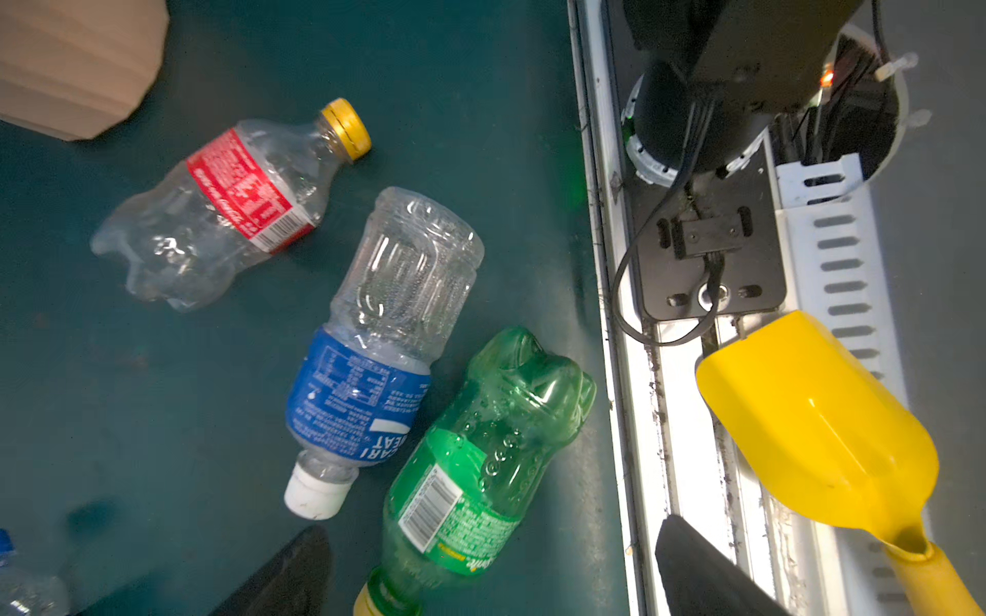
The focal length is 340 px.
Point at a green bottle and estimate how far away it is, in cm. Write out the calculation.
Pixel: (481, 454)
Edge pixels: (414, 449), (523, 519)
Size in the image = sqrt((523 - 414)^2 + (519 - 449)^2) = 130 px
Physical size ≈ 5.7 cm
Distance from the camera = focal length * physical size / size in the image = 340 * 5.7 / 130 = 14.9 cm
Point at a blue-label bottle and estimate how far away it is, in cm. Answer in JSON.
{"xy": [368, 373], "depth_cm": 16.0}
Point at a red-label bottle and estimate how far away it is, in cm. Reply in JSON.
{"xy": [235, 208], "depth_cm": 18.9}
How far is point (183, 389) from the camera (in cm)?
24.7
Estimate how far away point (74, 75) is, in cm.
22.8
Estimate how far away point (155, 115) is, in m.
0.274
